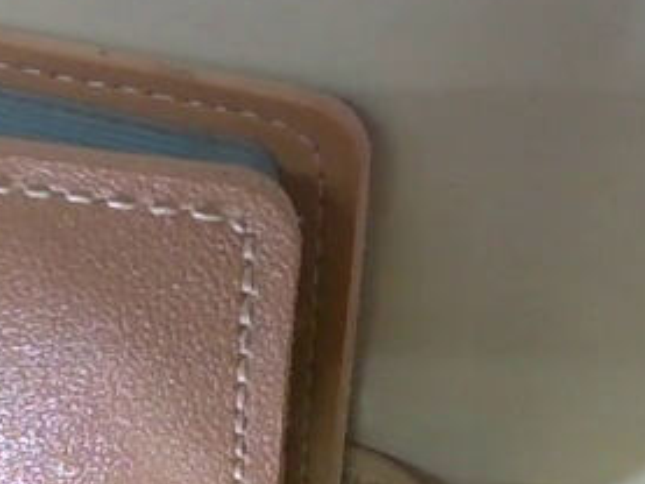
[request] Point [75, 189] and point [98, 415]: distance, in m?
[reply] ~0.021 m
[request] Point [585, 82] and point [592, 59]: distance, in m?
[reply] ~0.002 m
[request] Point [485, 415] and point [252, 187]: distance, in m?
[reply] ~0.039 m
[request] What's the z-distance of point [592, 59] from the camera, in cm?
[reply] ~6.8 cm
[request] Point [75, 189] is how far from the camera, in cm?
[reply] ~6.8 cm
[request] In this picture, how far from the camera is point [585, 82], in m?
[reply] ~0.070 m
